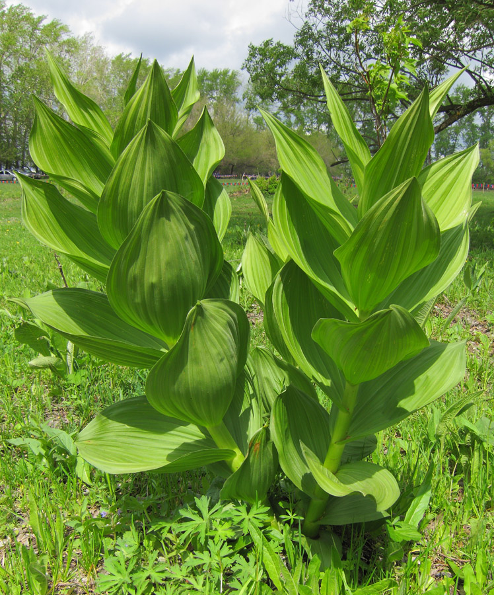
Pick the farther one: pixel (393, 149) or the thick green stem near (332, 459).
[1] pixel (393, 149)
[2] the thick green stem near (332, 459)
2
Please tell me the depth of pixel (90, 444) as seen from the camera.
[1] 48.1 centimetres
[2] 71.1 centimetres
2
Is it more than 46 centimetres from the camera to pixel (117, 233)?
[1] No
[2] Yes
2
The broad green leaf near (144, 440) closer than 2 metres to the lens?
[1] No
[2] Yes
2
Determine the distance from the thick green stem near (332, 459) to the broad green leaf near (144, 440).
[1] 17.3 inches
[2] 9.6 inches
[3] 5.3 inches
2
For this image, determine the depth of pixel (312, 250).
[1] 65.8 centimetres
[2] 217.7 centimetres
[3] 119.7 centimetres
1
